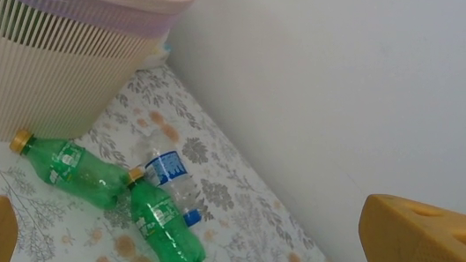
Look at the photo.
Q: Which way, right or left, should you tell someone standing behind the camera and facing the same way to turn so the yellow cap at (23, 136) is straight ahead?
a. left b. right
A: a
Q: To group a napkin with the green bottle at (64, 164), which side of the photo, right or left, should it be placed on?
a. left b. right
A: a
